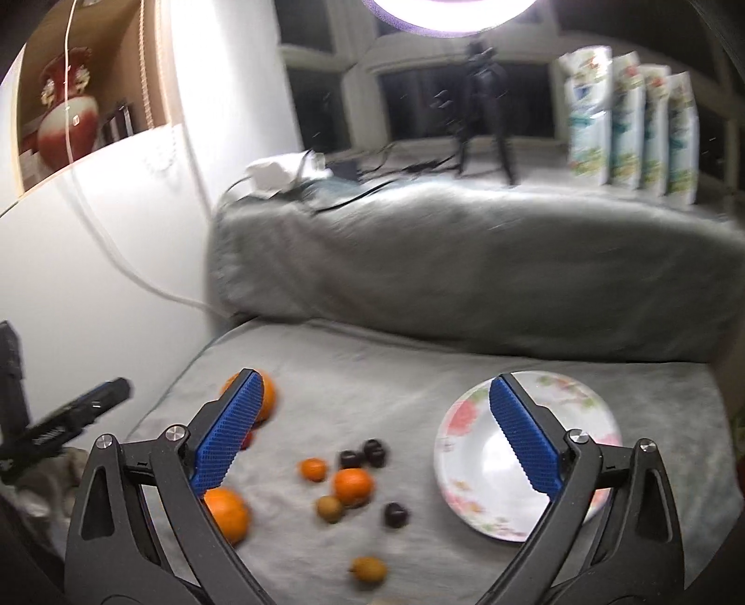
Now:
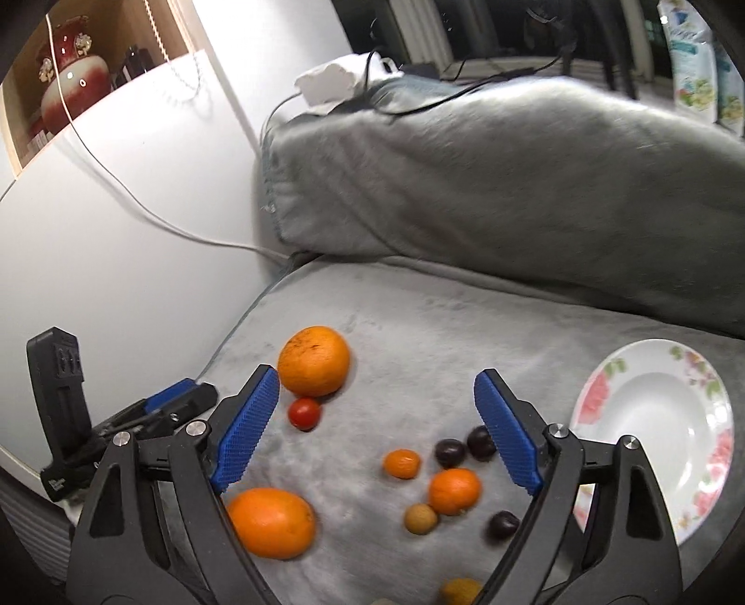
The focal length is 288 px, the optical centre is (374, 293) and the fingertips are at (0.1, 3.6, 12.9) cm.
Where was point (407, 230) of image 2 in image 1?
[323, 298]
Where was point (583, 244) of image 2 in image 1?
[454, 304]
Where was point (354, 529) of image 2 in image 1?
[279, 521]
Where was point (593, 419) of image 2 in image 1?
[462, 432]
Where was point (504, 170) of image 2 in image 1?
[388, 253]
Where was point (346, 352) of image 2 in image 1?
[273, 388]
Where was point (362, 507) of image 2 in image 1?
[285, 504]
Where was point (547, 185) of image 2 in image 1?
[421, 263]
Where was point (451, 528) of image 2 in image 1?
[354, 518]
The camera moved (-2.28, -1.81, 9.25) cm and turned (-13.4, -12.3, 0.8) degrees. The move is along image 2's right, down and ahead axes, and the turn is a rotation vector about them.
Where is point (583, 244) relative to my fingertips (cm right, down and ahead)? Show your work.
In image 1: (454, 304)
Lens distortion: too large to triangulate
Depth ~ 19.8 cm
Right of the camera ~ 18.1 cm
Down from the camera ~ -4.3 cm
From the fingertips = (right, down, depth) - fingertips = (18.1, -4.3, 19.8) - (0.1, 3.6, 12.9) = (18.0, -7.9, 6.9) cm
Between the fingers? no
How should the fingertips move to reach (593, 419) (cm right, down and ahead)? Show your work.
In image 1: (462, 432)
Lens distortion: too large to triangulate
Depth ~ 15.0 cm
Right of the camera ~ 16.1 cm
Down from the camera ~ 9.3 cm
From the fingertips = (right, down, depth) - fingertips = (16.1, 9.3, 15.0) - (0.1, 3.6, 12.9) = (16.0, 5.7, 2.1) cm
Between the fingers? no
